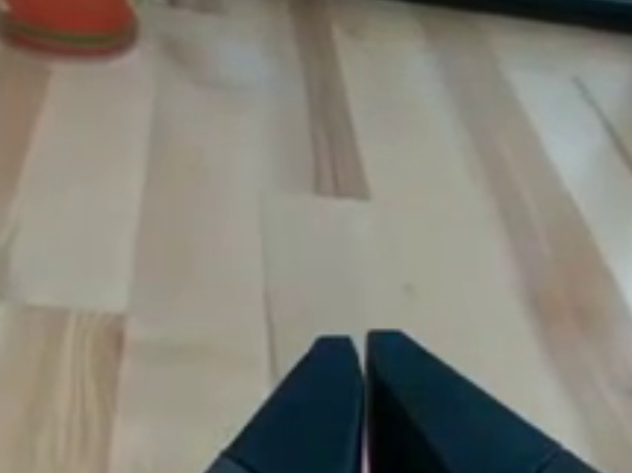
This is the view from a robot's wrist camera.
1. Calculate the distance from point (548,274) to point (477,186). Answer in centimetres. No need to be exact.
6 centimetres
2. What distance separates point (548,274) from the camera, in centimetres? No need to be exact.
36 centimetres
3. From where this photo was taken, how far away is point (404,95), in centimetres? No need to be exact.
45 centimetres
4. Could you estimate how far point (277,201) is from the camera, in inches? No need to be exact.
14 inches
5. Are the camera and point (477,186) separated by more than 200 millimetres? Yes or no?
Yes
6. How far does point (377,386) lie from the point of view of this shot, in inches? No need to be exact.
4 inches
